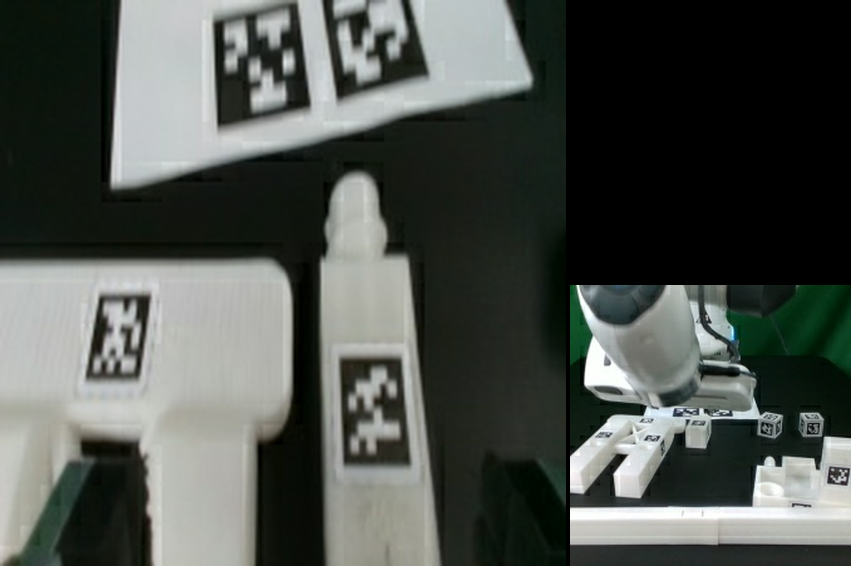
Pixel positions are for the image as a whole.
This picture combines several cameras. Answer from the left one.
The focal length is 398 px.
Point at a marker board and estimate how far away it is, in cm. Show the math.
Location: (304, 76)
Endpoints: (115, 94), (504, 94)
Size in pixels = 504 - 115 = 389 px
True size ~ 19.8 cm
Distance = focal length * true size / size in pixels = 398 * 19.8 / 389 = 20.3 cm
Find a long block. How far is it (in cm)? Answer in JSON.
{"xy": [369, 354], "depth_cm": 12.9}
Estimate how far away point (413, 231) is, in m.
0.177
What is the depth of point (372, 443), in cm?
12.0
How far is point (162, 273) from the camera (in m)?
0.152
